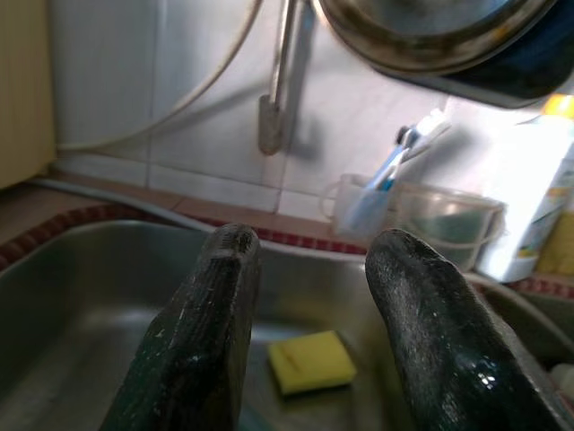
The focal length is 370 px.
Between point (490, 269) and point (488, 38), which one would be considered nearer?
point (488, 38)

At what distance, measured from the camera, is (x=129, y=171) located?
50.3 cm

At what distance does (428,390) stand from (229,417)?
0.036 metres

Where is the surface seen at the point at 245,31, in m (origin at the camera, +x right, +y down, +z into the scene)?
(-0.046, -0.182, 0.364)

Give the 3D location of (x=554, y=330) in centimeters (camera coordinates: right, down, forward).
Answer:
(34.6, 15.5, 46.9)

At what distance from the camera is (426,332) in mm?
66

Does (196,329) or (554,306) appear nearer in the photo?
(196,329)

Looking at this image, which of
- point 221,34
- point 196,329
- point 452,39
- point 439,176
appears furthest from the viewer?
point 439,176

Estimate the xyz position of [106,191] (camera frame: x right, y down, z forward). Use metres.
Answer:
(-0.227, -0.025, 0.443)

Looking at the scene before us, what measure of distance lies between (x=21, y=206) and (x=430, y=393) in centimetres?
45.7

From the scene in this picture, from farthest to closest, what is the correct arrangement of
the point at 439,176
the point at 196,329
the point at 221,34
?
1. the point at 439,176
2. the point at 221,34
3. the point at 196,329

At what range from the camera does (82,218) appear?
1.336ft

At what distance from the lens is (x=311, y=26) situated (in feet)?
1.432

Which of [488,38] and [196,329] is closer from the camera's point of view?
[196,329]

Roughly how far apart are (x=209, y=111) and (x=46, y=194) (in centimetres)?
22.0

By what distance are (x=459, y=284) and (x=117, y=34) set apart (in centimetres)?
50.5

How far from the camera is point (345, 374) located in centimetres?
43.1

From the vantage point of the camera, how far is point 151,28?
0.440 metres

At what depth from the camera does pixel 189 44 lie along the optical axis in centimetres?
44.5

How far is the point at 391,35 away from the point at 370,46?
2.7 cm

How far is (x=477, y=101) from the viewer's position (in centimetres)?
46.3

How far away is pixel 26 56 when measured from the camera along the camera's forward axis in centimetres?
39.1

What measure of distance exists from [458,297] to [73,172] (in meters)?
0.550
